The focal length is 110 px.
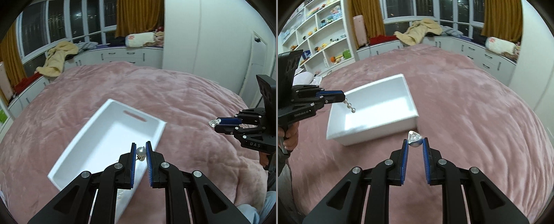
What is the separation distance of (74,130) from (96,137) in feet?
0.407

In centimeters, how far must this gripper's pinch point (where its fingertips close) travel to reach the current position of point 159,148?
21.6

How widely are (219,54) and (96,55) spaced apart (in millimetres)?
1977

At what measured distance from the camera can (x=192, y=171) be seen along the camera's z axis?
26.6 centimetres

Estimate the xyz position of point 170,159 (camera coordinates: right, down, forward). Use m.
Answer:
(0.095, 0.125, 0.300)

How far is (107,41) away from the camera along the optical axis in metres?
1.921

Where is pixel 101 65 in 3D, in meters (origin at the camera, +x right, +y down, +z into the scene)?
(-0.296, -0.416, 0.720)

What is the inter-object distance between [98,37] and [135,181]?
284.6cm

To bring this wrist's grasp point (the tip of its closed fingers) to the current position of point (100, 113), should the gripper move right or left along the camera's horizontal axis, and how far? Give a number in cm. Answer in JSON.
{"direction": "left", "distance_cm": 10.8}

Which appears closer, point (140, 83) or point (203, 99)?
point (203, 99)

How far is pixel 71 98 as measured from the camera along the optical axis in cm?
44.8

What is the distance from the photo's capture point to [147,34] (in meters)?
1.172

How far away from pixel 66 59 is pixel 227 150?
81.61 inches

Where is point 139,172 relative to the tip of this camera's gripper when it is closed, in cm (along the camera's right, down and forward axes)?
(0.1, 7.6, 6.5)

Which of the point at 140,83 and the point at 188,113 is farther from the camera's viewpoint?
the point at 140,83

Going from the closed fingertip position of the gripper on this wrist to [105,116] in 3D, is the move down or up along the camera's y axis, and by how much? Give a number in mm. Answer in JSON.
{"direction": "up", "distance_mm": 41}

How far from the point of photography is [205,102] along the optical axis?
1.506ft

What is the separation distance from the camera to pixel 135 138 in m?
0.352

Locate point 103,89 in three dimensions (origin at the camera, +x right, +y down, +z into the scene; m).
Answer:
(-0.183, -0.150, 0.517)

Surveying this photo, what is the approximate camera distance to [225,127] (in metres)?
0.145

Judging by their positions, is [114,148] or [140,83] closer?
[114,148]

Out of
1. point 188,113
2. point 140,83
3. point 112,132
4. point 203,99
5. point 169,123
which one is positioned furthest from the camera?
point 140,83

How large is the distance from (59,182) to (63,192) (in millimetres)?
214

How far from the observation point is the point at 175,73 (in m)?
0.702

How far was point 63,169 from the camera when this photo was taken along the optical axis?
0.613 ft

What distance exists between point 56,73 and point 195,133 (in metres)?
1.705

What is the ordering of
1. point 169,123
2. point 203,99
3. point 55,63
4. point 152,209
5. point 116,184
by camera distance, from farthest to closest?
1. point 55,63
2. point 203,99
3. point 169,123
4. point 152,209
5. point 116,184
